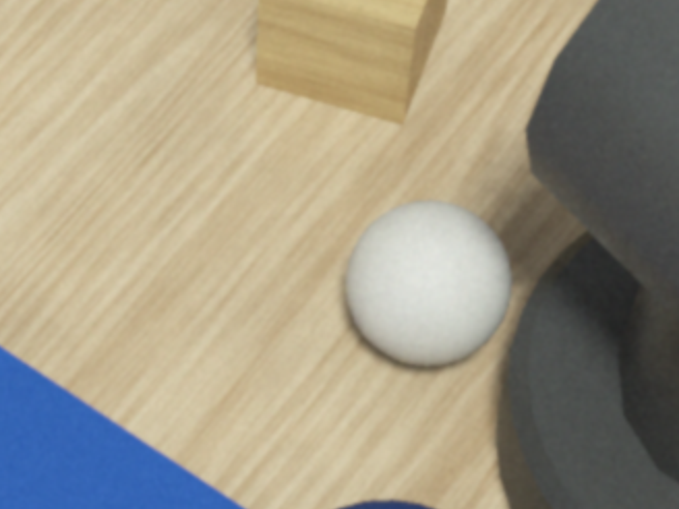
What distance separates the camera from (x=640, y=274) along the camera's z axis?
44.9 centimetres

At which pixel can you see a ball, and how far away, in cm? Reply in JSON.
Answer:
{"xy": [429, 282], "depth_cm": 52.4}

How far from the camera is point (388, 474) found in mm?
538

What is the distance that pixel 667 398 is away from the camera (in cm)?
48.4

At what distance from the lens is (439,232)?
20.81 inches

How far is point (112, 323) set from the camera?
557mm

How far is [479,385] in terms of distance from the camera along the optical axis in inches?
21.76
